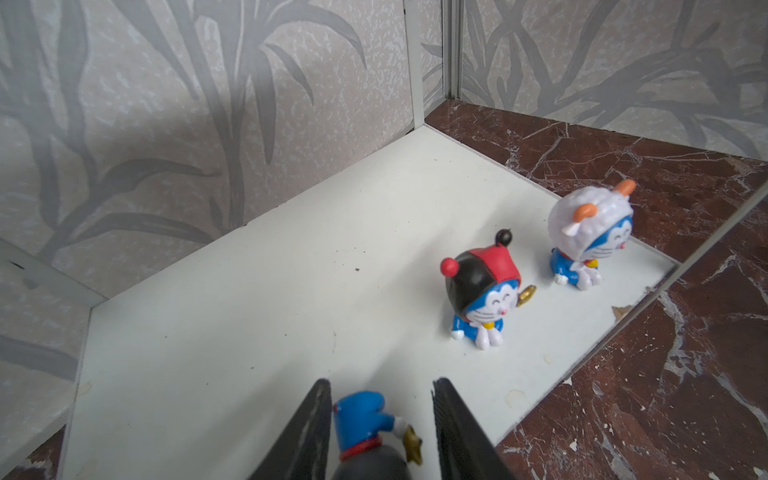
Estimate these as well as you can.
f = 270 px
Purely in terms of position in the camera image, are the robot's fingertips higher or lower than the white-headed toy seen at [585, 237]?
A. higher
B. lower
B.
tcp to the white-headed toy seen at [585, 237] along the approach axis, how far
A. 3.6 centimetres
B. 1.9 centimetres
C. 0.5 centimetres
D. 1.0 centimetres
A.
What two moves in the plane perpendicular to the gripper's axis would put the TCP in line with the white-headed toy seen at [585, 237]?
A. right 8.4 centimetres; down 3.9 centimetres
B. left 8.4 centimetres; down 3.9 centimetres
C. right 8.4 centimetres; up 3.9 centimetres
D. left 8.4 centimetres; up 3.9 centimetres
C.
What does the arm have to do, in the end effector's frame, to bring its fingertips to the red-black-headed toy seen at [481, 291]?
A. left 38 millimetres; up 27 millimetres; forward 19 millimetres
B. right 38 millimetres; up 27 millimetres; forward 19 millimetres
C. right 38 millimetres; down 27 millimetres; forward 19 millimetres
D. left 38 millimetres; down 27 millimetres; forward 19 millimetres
B.
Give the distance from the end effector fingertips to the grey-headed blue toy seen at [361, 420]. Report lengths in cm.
1.0 centimetres
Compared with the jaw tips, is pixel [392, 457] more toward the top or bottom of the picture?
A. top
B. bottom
B.
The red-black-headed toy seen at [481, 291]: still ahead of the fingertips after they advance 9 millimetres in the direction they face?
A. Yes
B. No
A.
